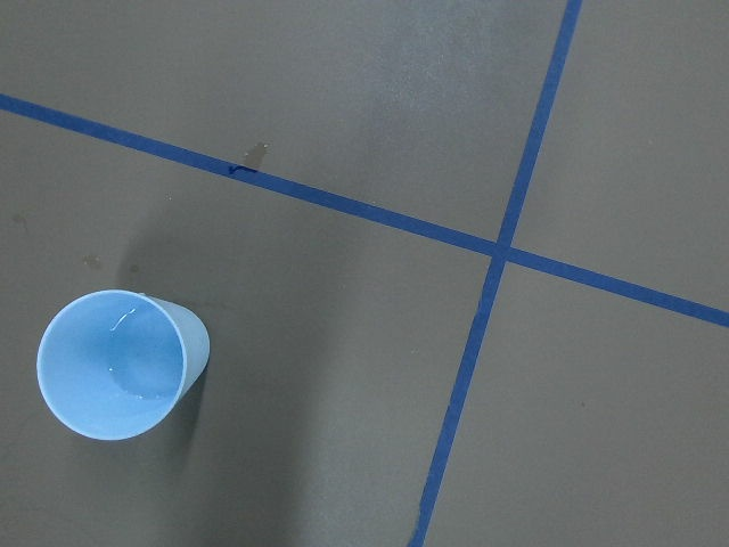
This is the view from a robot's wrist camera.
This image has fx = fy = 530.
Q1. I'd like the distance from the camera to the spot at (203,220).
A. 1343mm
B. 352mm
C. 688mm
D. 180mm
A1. B. 352mm

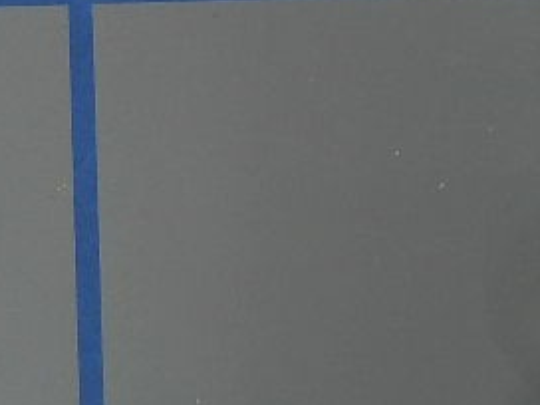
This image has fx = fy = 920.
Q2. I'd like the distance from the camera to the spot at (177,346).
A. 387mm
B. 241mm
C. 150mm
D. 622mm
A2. A. 387mm

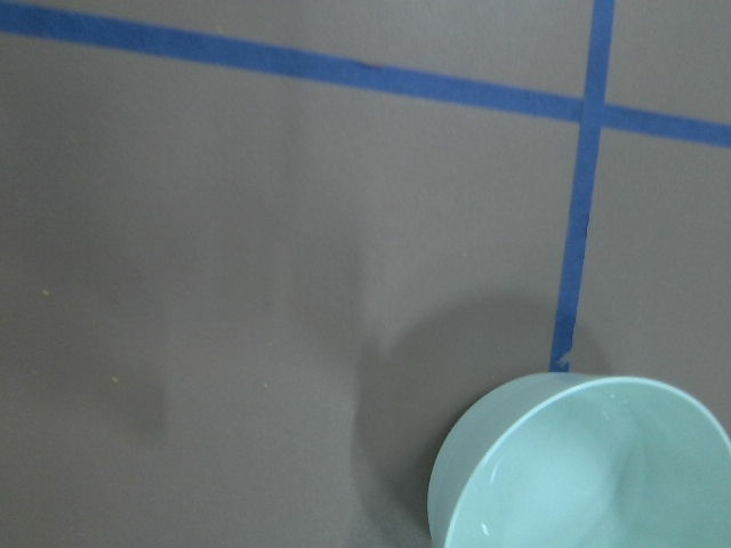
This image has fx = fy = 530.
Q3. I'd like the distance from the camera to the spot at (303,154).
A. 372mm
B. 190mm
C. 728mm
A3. B. 190mm

